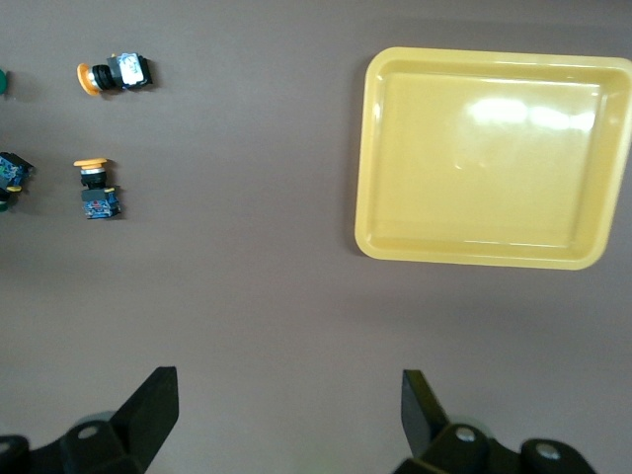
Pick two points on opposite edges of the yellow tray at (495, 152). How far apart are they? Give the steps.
Physical size ≈ 26.5 cm
Opposite edges: (488, 263), (500, 52)
Apparent size = √((500 - 488)² + (263 - 52)²) = 211 px
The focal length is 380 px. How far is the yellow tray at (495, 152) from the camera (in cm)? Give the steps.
Depth = focal length × physical size / apparent size = 380 × 26.5 / 211 = 47.7 cm
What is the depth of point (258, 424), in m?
0.62
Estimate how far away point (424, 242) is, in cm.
53.4
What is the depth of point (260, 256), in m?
0.55
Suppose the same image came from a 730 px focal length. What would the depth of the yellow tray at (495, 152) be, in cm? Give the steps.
Depth = focal length × physical size / apparent size = 730 × 26.5 / 211 = 91.7 cm
